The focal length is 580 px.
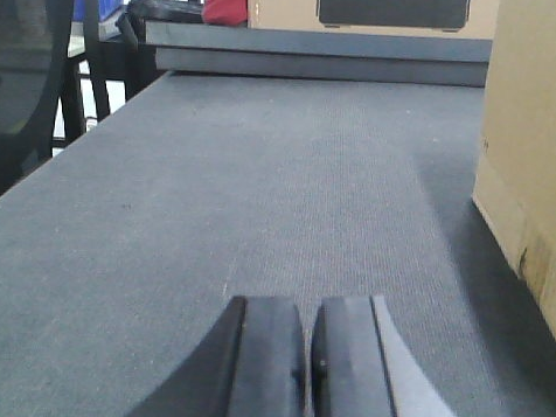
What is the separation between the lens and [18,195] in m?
0.542

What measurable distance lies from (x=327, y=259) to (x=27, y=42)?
0.843 m

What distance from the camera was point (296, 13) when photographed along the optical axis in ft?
3.012

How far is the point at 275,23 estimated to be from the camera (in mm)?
925

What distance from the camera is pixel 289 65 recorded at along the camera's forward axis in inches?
37.31

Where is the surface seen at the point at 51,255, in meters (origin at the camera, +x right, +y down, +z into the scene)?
(-0.169, 0.034, 0.444)

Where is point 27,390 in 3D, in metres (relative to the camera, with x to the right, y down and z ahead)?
(-0.132, 0.096, 0.319)

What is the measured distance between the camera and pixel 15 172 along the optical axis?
3.652 feet

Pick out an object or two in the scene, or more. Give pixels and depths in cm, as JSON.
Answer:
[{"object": "dark label", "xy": [394, 2], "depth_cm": 90.7}, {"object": "conveyor", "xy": [278, 181], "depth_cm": 57.5}]

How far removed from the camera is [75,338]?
0.358 meters

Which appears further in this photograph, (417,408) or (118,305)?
(118,305)

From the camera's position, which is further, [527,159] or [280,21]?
[280,21]

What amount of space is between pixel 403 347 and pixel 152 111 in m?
0.744

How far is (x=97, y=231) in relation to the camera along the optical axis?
0.476 metres

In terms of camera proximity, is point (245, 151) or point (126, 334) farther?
point (245, 151)

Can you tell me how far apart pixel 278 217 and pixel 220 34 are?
1.720 ft

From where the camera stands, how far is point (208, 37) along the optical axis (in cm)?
93.0

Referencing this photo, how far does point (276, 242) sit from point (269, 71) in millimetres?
554
